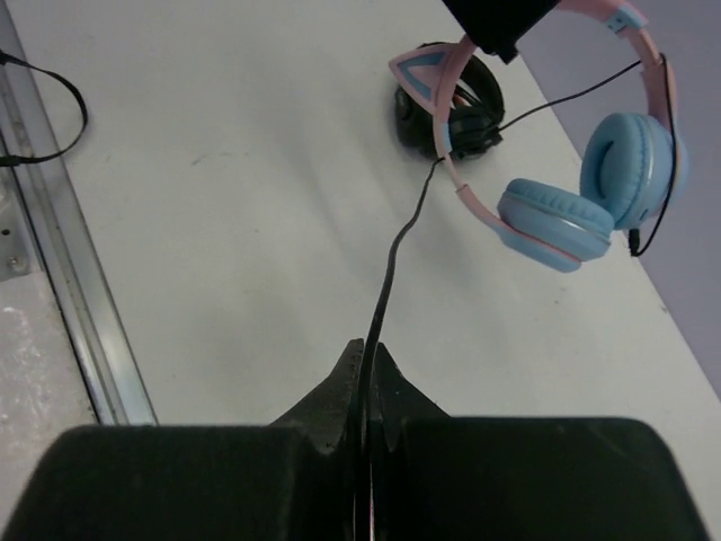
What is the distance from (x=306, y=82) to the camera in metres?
0.552

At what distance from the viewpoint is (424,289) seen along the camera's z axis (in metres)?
0.518

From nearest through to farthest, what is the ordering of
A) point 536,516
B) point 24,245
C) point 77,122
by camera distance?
point 536,516 < point 24,245 < point 77,122

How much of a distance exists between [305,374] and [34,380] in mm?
221

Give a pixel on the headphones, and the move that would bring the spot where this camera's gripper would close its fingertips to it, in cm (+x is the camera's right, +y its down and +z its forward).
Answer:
(563, 214), offset (14.5, -6.6, 17.1)

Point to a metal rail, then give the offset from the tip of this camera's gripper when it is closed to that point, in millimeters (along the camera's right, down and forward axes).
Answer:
[68,282], offset (-257, -16, 232)

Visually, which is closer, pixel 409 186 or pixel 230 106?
pixel 230 106

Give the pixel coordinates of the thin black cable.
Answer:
(394, 254)

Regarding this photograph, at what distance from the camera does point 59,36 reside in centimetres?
44.9

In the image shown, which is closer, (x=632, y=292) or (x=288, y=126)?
(x=288, y=126)

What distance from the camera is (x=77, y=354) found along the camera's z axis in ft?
1.194

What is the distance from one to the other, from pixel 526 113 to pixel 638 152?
42.7 centimetres

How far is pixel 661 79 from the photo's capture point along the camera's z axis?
327 mm

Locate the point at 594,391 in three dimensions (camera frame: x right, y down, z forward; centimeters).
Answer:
(29.5, 15.2, 56.7)

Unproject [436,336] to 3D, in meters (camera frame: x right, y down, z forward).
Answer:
(0.080, 0.071, 0.503)

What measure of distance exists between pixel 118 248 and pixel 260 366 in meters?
0.170

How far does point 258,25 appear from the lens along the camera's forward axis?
1.811 ft

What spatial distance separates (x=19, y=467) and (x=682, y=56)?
0.826m

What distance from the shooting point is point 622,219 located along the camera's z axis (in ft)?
1.101

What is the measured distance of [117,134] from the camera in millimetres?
439
